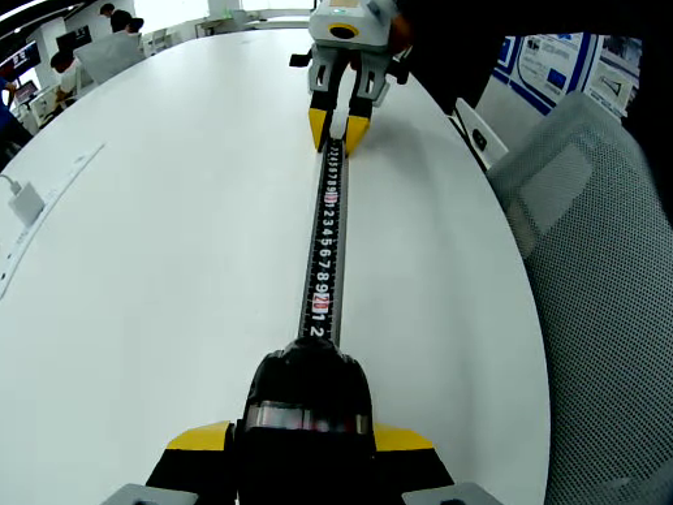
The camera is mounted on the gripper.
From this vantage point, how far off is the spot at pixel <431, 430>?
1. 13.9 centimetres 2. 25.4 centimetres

1. 13.9 centimetres

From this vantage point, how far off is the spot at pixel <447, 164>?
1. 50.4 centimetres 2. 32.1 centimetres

2. 32.1 centimetres

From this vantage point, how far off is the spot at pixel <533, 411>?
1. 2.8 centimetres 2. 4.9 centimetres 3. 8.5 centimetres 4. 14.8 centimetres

4. 14.8 centimetres

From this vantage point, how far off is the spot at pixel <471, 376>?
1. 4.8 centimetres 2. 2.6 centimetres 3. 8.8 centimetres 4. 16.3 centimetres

4. 16.3 centimetres

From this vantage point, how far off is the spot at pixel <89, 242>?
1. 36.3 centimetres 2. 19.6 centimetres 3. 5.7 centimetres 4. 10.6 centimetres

2. 19.6 centimetres

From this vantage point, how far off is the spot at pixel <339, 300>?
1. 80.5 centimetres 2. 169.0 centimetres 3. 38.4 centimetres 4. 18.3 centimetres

4. 18.3 centimetres

